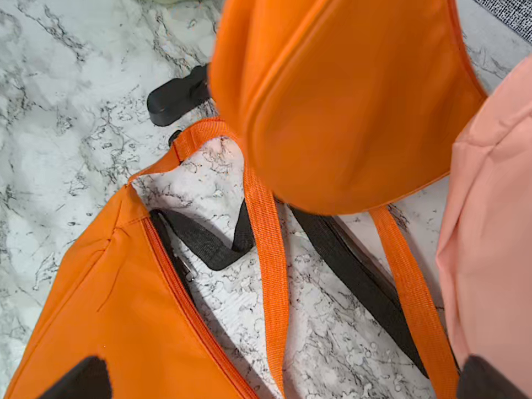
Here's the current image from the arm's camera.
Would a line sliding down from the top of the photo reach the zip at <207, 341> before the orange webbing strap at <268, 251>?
no
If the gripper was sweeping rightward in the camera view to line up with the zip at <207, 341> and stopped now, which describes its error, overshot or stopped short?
overshot
